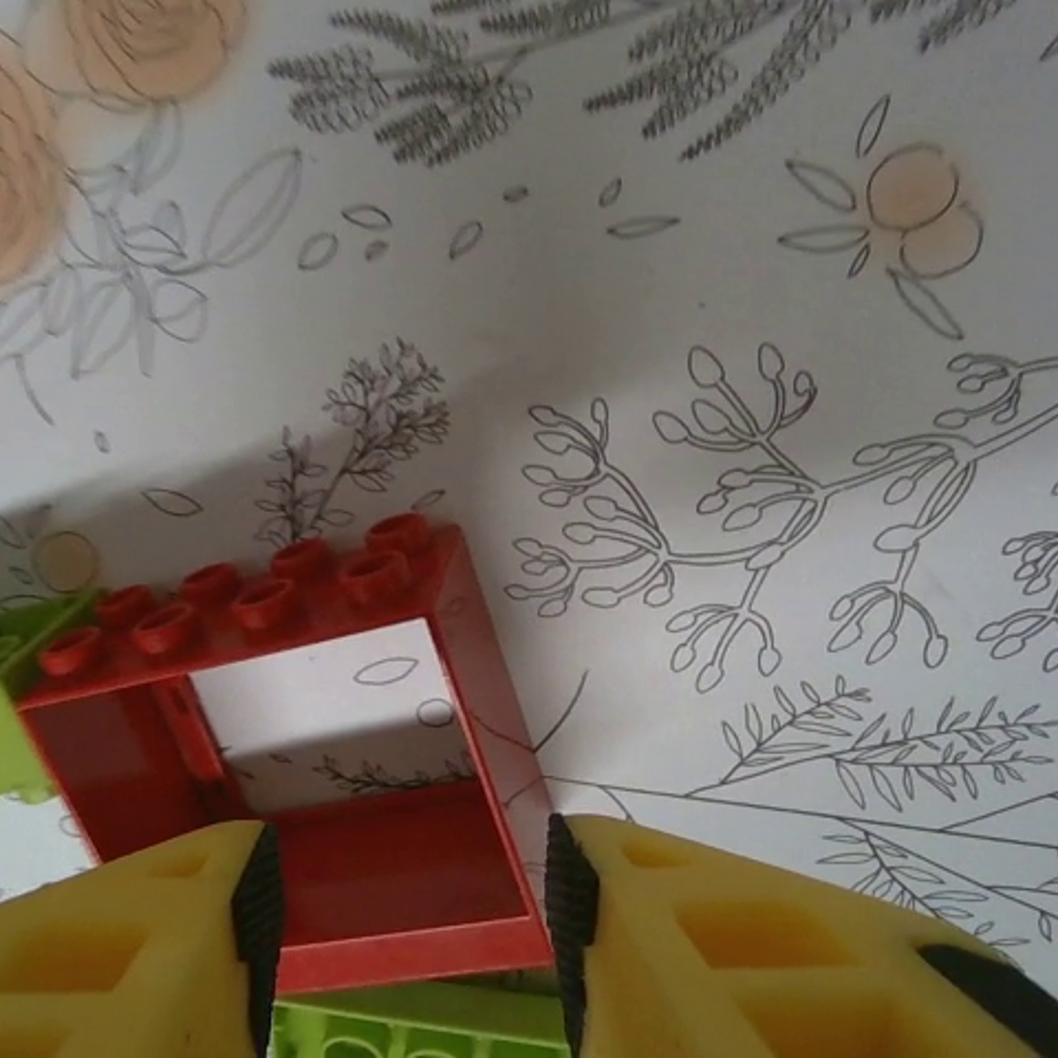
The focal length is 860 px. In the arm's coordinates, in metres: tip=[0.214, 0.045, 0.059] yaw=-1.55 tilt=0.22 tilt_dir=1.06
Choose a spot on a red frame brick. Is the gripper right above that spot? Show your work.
Red frame brick: at (270, 602)
Going straight down, the gripper lands at: (444, 740)
Offset right in the picture ≈ -0.024 m
Offset up in the picture ≈ 0.018 m
Picture right, in the arm's axes = (cos(yaw), sin(yaw)) = (cos(-1.55), sin(-1.55)) = (0.021, -1.000)
Picture up, in the arm's axes = (-sin(yaw), cos(yaw)) = (1.000, 0.021)
Move = offset right * picture right + offset up * picture up = -0.024 * (0.021, -1.000) + 0.018 * (1.000, 0.021) = (0.017, 0.024) m
Target = tip + move = (0.214, 0.045) + (0.017, 0.024) = (0.231, 0.069) m
Length of the move = sqrt(0.017^2 + 0.024^2) = 0.029 m
Lined up (within 0.02 m)? 0.029 >= 0.02, so no
